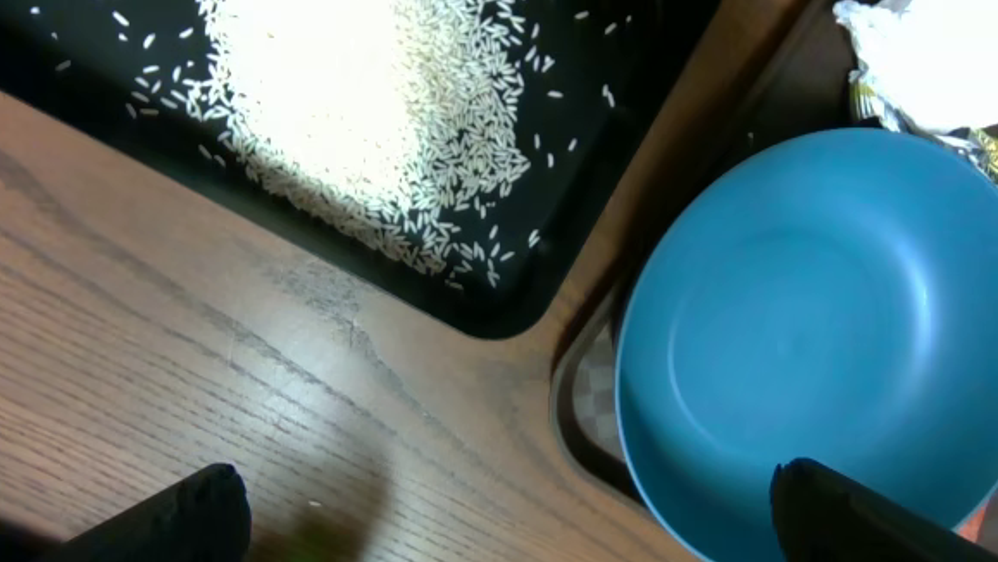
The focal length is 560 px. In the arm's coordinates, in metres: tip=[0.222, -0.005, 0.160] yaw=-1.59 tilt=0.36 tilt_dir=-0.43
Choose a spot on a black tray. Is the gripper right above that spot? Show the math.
Black tray: at (6, 49)
Spot straight below the gripper: (451, 328)
Offset right in the picture ≈ -0.176 m
Offset up in the picture ≈ 0.114 m
Picture right, in the arm's axes = (cos(yaw), sin(yaw)) = (cos(-1.59), sin(-1.59)) = (-0.019, -1.000)
Picture up, in the arm's axes = (-sin(yaw), cos(yaw)) = (1.000, -0.019)
Move = offset right × picture right + offset up × picture up = -0.176 × (-0.019, -1.000) + 0.114 × (1.000, -0.019) = (0.117, 0.174) m
New position = tip + move = (0.222, -0.005) + (0.117, 0.174) = (0.339, 0.169) m
Length of the move = √(0.117² + 0.174²) = 0.210 m
Lined up (within 0.02 m)? 0.210 ≥ 0.02, so no
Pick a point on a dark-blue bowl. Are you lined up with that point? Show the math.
Dark-blue bowl: at (836, 333)
Spot straight below the gripper: (451, 328)
Offset right in the picture ≈ 0.197 m
Offset up in the picture ≈ -0.009 m
Picture right, in the arm's axes = (cos(yaw), sin(yaw)) = (cos(-1.59), sin(-1.59)) = (-0.019, -1.000)
Picture up, in the arm's axes = (-sin(yaw), cos(yaw)) = (1.000, -0.019)
Move = offset right × picture right + offset up × picture up = 0.197 × (-0.019, -1.000) + (-0.009) × (1.000, -0.019) = (-0.013, -0.197) m
New position = tip + move = (0.222, -0.005) + (-0.013, -0.197) = (0.209, -0.202) m
Length of the move = √((-0.013)² + (-0.197)²) = 0.197 m
Lined up (within 0.02 m)? 0.197 ≥ 0.02, so no
